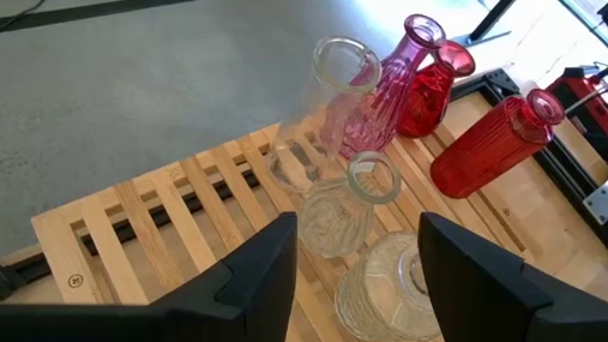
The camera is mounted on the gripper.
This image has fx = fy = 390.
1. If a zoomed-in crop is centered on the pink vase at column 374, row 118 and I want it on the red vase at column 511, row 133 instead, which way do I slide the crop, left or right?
right
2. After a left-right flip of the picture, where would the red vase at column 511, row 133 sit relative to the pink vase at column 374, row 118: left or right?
left
